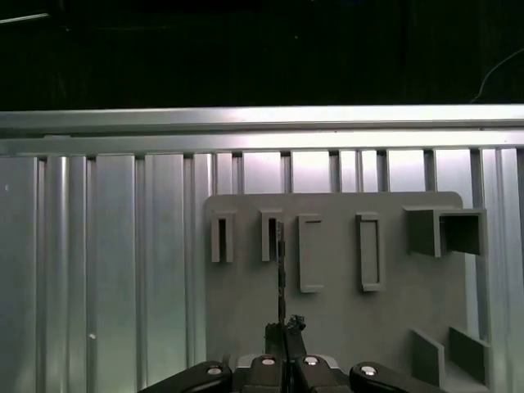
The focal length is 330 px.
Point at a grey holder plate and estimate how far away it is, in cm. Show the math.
Location: (375, 268)
Edges: (206, 292), (464, 292)
Size in pixels = 464 − 206 = 258 px
True size ≈ 20.5 cm
Distance from the camera = focal length × true size ÷ size in pixels = 330 × 20.5 ÷ 258 = 26.2 cm
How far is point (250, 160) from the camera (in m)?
0.263
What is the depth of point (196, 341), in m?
0.256
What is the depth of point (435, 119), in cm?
26.7
